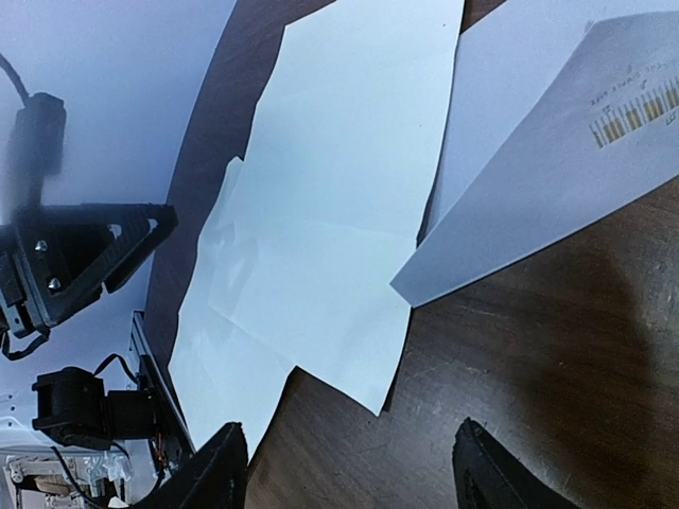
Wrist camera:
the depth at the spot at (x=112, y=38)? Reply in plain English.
The z-distance from the camera to the spot at (x=112, y=38) is 386 millimetres.
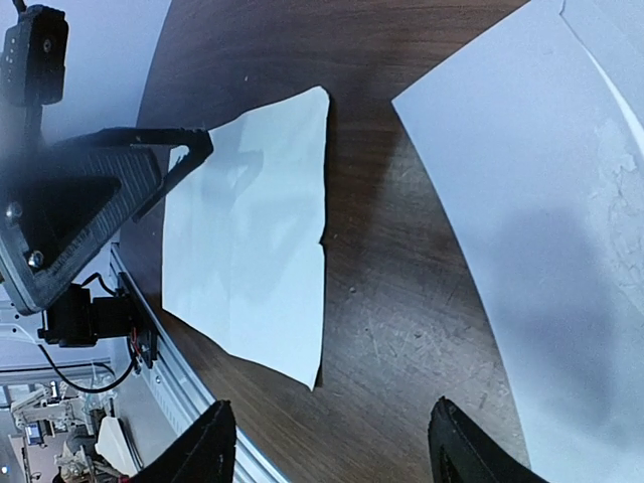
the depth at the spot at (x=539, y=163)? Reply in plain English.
The z-distance from the camera to the spot at (x=539, y=163) is 115 millimetres.
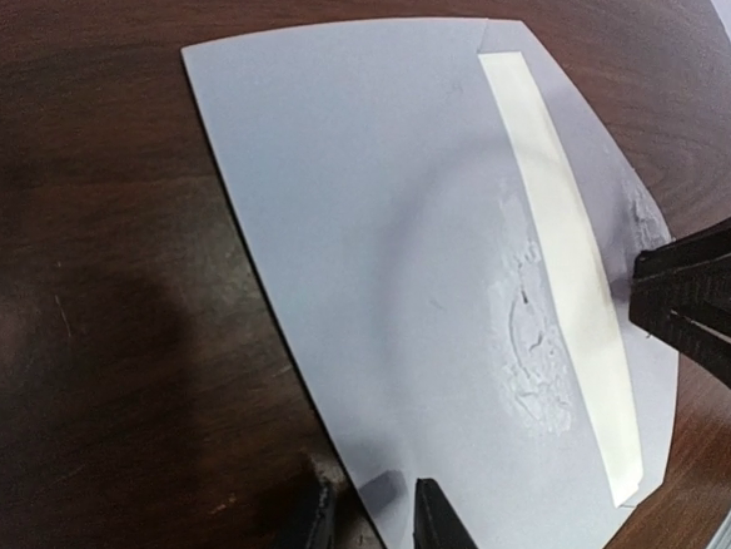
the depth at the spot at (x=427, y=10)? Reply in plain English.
The z-distance from the camera to the spot at (x=427, y=10) is 124 millimetres.
